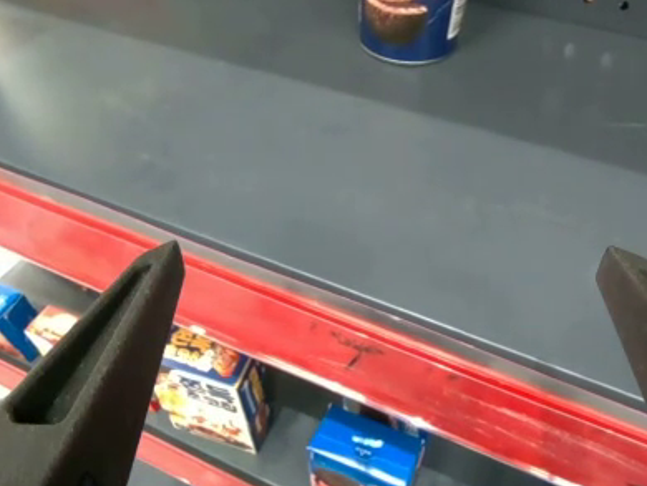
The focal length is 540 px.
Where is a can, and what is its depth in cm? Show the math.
Pixel: (413, 14)
Edges: (359, 22), (460, 22)
Size in the image = 460 − 359 = 101 px
Real size ≈ 7.1 cm
Distance = focal length × real size ÷ size in the image = 540 × 7.1 ÷ 101 = 38.0 cm
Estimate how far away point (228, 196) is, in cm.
28.9
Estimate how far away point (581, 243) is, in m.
0.29
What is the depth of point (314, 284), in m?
0.26
